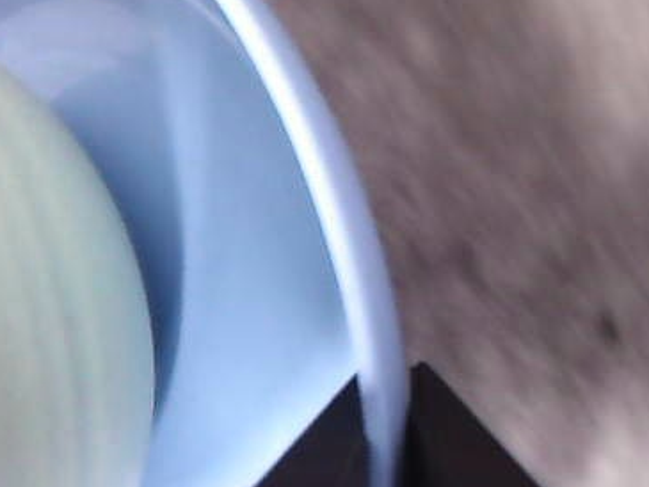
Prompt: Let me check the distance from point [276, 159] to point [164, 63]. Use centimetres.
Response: 3.1

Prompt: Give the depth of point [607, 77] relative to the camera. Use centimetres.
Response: 11.3

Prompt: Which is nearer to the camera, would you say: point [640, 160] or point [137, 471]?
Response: point [640, 160]

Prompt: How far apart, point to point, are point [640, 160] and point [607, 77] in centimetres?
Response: 1.3

